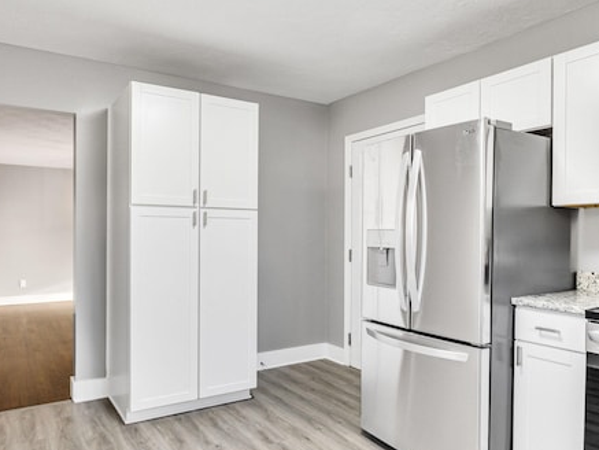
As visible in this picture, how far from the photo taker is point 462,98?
301 cm

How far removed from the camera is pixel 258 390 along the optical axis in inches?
141

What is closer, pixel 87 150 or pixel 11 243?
pixel 87 150

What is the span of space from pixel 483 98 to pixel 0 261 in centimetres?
790

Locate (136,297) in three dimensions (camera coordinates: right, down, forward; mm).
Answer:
(-1060, 466, 2806)

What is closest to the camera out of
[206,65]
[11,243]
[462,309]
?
[462,309]

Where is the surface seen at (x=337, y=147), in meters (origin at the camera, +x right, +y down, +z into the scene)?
(0.36, -0.76, 4.52)

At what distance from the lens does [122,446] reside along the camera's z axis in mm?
2522

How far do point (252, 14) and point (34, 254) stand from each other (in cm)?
699

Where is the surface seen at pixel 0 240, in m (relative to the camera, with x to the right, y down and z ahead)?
(-5.28, 0.27, 7.39)

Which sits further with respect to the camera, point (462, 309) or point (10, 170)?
point (10, 170)

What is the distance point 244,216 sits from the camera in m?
3.30

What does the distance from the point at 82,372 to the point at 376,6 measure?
10.3 feet

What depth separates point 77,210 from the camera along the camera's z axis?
10.5 ft

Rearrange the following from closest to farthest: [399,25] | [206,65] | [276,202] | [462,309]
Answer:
[462,309]
[399,25]
[206,65]
[276,202]

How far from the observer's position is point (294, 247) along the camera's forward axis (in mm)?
4371

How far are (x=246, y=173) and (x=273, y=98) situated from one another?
4.16 feet

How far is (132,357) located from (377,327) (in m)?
1.56

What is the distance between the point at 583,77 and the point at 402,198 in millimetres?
1043

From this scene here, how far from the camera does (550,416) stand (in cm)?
224

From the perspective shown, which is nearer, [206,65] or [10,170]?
[206,65]

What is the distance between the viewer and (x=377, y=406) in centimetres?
271

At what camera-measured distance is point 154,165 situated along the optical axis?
2886 millimetres
